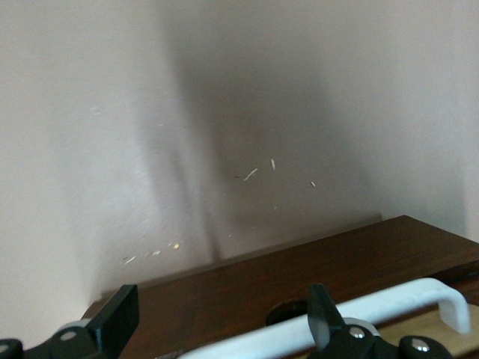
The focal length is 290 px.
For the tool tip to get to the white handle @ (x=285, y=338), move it 0.032 m right, 0.013 m down and 0.023 m back.
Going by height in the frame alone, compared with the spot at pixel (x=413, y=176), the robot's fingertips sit lower.
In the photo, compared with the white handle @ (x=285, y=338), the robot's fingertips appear higher.
